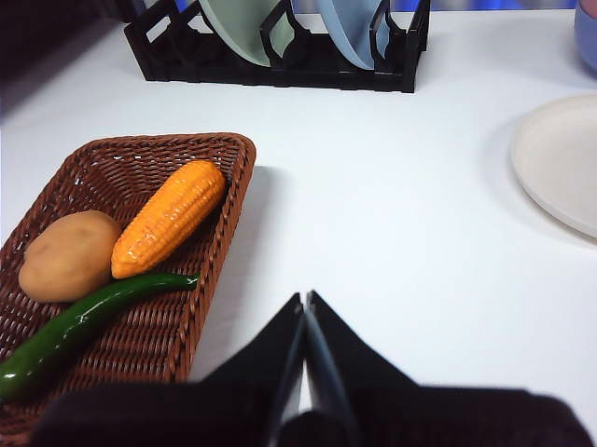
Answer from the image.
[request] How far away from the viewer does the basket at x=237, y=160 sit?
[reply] 37.4 cm
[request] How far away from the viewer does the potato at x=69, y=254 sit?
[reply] 31.2 cm
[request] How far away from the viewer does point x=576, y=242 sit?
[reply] 33.9 cm
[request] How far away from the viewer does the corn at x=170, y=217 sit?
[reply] 34.2 cm
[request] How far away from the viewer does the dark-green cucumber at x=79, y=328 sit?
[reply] 30.4 cm
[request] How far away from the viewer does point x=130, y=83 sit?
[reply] 62.6 cm
